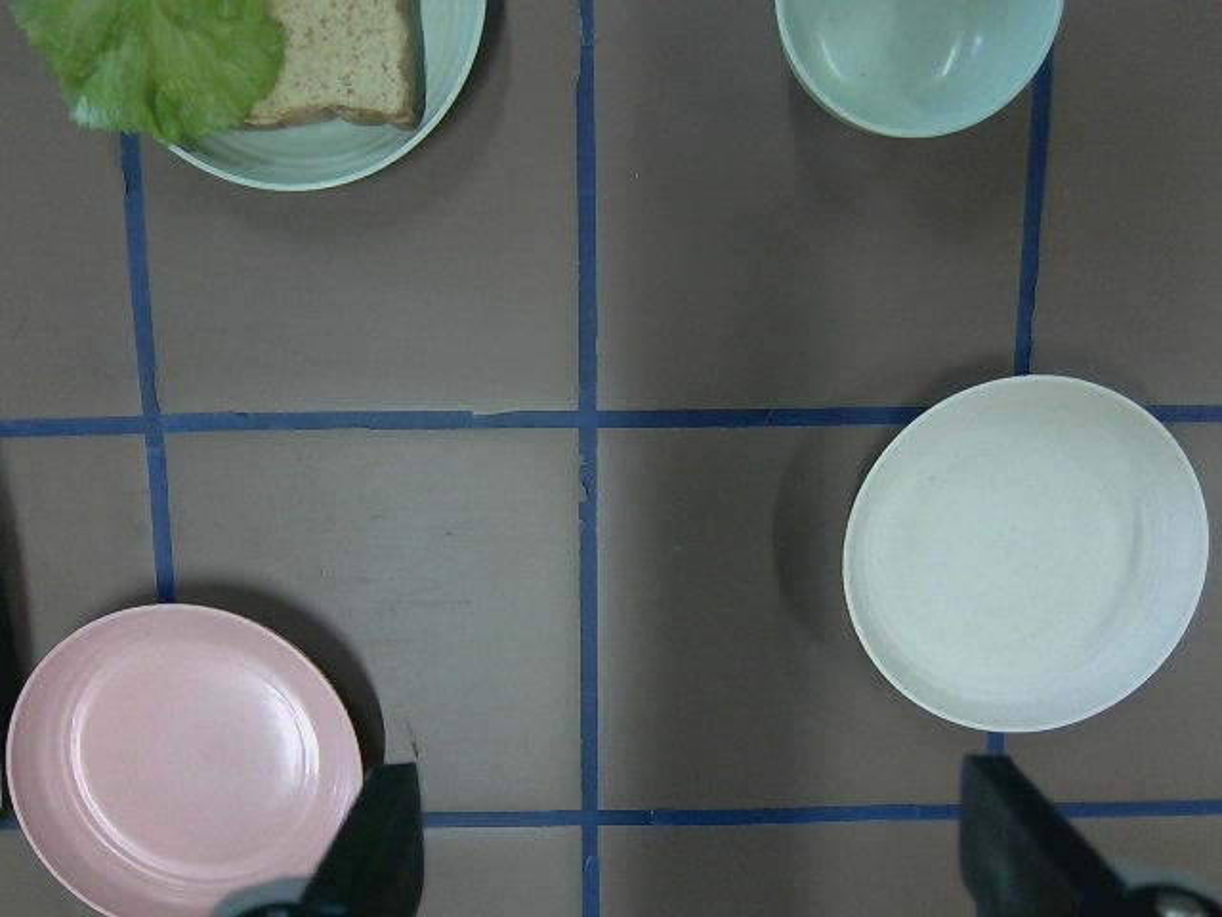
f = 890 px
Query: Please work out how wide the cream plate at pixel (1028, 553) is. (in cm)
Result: The cream plate at pixel (1028, 553): about 20.1 centimeters.
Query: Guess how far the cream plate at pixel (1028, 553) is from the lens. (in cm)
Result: Close to 50.5 centimeters.
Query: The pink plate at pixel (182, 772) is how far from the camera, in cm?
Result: Roughly 52.3 centimeters.
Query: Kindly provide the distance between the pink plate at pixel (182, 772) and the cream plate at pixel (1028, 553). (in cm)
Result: About 50.9 centimeters.
